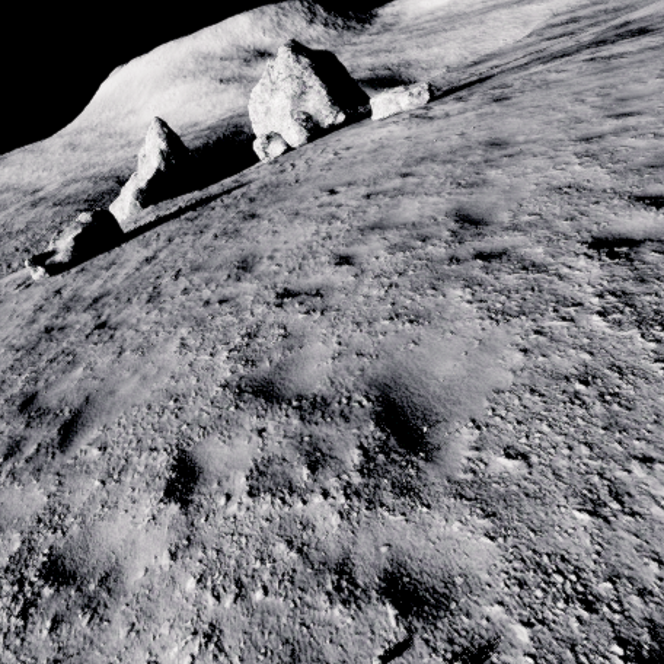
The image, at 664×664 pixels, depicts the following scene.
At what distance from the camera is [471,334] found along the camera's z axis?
431 cm

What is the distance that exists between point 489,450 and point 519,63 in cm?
2729

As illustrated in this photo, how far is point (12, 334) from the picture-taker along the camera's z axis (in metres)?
10.9

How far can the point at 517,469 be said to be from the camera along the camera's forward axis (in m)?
2.89

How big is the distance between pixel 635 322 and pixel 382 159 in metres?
10.3

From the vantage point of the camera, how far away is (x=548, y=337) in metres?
3.86

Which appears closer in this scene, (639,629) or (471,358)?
(639,629)

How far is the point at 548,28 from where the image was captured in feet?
219

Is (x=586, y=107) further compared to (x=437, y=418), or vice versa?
(x=586, y=107)

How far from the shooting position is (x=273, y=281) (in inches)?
294

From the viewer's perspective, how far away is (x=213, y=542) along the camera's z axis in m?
3.34

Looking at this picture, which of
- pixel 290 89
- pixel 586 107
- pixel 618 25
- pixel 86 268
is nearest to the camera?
pixel 586 107

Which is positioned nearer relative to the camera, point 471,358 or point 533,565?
point 533,565

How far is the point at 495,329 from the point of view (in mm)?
4223

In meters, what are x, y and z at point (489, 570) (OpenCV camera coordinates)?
(0.86, 1.30, 2.43)

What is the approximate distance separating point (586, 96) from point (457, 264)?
24.7 ft

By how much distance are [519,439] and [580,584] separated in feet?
3.38

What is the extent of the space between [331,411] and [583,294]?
257 centimetres

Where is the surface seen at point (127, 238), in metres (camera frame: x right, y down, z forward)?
(-7.12, -3.29, 17.18)

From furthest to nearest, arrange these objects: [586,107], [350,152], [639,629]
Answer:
[350,152]
[586,107]
[639,629]

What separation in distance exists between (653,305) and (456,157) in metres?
7.07

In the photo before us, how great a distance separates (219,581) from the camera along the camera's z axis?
304 centimetres

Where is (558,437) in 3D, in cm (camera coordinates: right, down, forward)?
(152, 70, 297)
